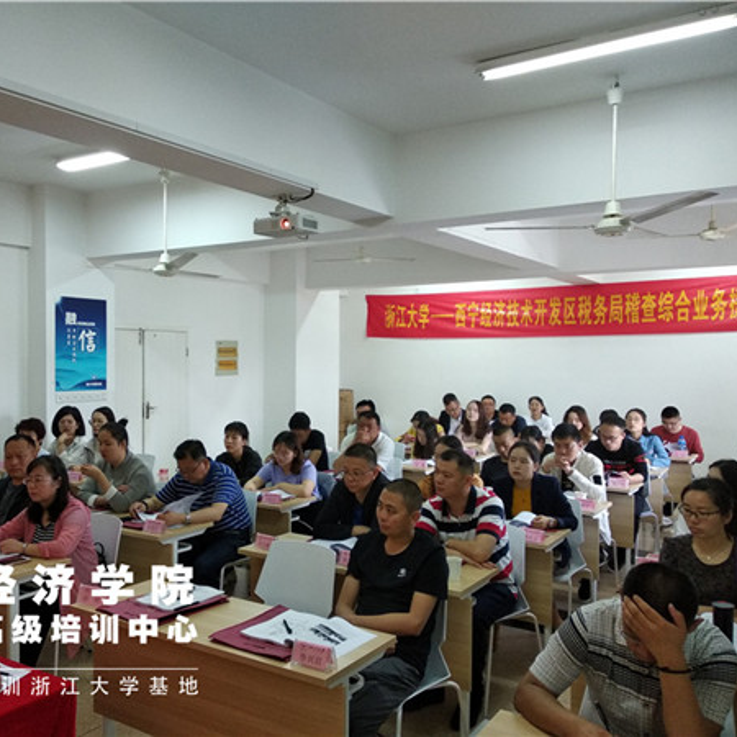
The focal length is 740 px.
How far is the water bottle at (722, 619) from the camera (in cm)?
235.0
